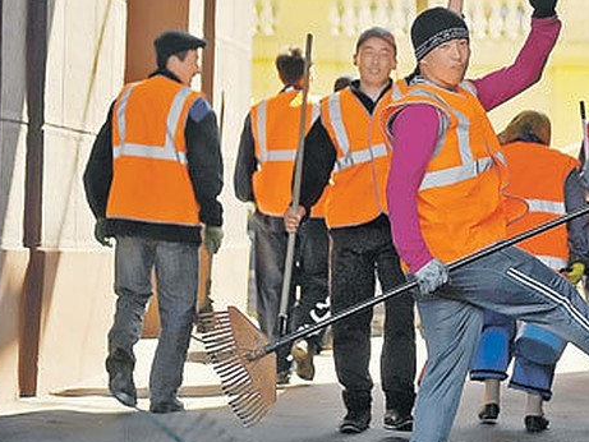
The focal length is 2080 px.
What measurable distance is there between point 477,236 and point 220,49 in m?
9.14

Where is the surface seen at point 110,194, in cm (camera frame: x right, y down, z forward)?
(-92, -13, 1044)

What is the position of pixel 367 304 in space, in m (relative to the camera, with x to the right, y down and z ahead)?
(0.26, 0.30, 7.57)

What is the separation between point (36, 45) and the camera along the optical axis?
1118cm

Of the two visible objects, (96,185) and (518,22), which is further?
(518,22)

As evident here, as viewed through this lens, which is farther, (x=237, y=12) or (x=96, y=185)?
(x=237, y=12)

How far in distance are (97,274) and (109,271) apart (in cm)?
27

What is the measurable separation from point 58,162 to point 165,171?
4.37 feet

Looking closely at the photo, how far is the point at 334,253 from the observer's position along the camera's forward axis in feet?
32.2

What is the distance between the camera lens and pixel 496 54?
32.9m

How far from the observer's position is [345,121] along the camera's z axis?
10112mm

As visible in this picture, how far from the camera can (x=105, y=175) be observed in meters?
10.5

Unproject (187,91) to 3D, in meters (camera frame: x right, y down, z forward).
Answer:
(-0.54, -0.65, 10.43)

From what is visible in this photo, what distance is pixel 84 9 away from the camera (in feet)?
39.5

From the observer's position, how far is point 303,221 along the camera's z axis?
472 inches

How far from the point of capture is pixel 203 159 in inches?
408

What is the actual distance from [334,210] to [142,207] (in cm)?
105

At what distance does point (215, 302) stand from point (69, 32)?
13.5ft

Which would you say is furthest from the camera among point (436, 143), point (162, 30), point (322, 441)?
point (162, 30)

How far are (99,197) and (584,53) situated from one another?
22.7 metres

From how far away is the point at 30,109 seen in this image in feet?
36.6

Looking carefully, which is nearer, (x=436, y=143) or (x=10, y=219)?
(x=436, y=143)

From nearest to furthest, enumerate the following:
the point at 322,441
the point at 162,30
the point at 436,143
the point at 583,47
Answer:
the point at 436,143
the point at 322,441
the point at 162,30
the point at 583,47
